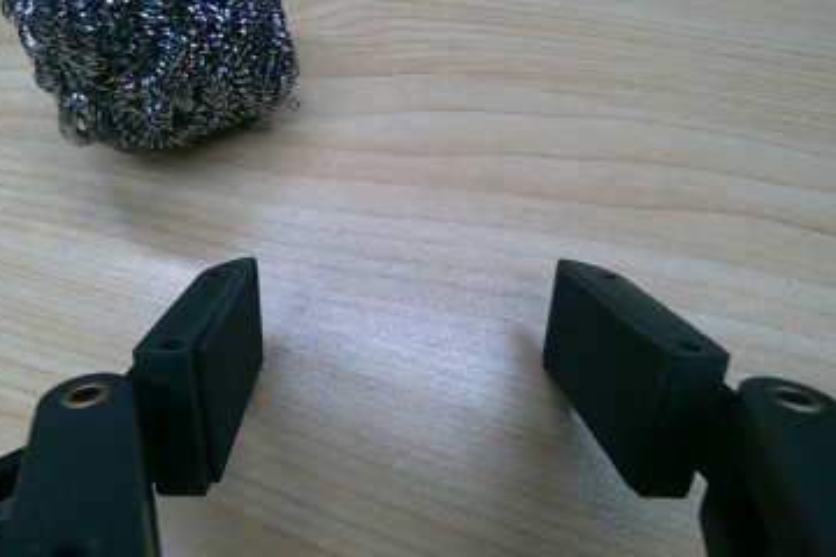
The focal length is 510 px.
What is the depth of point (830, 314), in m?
0.114
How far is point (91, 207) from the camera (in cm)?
12.7
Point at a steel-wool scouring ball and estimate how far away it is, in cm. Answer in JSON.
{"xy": [161, 73], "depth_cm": 10.1}
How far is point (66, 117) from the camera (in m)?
0.105
